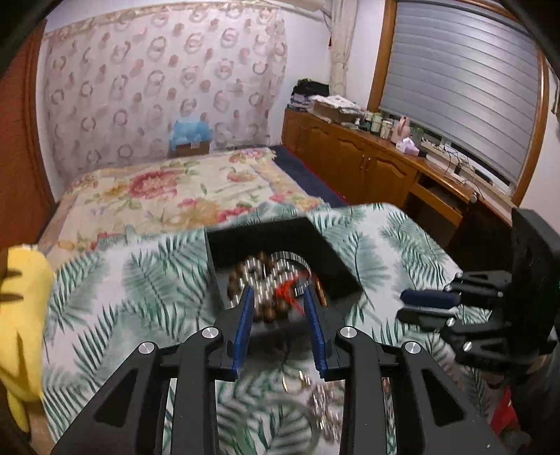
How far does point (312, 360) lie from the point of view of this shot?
18.7cm
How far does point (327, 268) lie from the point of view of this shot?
24.1cm
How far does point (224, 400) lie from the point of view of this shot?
14.6cm
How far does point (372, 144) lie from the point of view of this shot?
129.7cm
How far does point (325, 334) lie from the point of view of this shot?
7.9cm
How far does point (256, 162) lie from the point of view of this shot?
123.5cm
